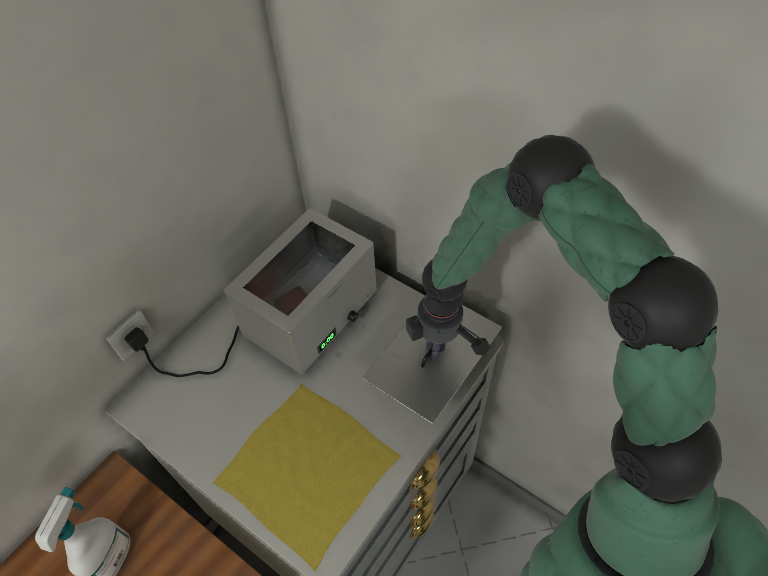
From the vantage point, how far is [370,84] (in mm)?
1115

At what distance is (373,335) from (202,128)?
1.821 feet

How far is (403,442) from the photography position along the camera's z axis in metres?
1.228

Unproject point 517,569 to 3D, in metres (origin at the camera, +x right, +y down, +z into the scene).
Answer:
(0.410, 0.866, 1.912)

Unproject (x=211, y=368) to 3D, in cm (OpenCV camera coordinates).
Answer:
(-37.2, 17.4, 134.0)

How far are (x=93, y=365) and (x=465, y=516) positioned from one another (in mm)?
1293

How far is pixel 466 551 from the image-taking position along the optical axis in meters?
1.948

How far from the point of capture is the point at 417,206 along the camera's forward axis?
128.4cm

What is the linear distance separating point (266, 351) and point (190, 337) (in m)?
0.179

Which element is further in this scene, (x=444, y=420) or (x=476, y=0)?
(x=444, y=420)

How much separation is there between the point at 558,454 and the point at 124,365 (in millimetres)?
1116

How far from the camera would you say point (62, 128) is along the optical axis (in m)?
0.921

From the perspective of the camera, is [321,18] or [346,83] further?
[346,83]

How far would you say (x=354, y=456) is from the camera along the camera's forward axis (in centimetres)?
121.4

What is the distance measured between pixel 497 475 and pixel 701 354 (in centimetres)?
148.9

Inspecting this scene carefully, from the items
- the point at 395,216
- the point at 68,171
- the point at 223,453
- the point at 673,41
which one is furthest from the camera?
the point at 395,216

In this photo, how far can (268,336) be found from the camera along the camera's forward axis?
126.6cm

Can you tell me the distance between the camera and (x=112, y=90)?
96.0 centimetres

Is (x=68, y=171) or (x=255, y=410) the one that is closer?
(x=68, y=171)

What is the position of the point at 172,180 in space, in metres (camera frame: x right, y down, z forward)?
(-0.392, -0.199, 1.153)

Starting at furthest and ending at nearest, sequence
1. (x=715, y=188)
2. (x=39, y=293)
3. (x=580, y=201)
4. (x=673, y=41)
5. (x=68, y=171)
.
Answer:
(x=39, y=293) → (x=68, y=171) → (x=715, y=188) → (x=673, y=41) → (x=580, y=201)

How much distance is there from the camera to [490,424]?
1.802 metres

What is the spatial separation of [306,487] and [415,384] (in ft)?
0.934
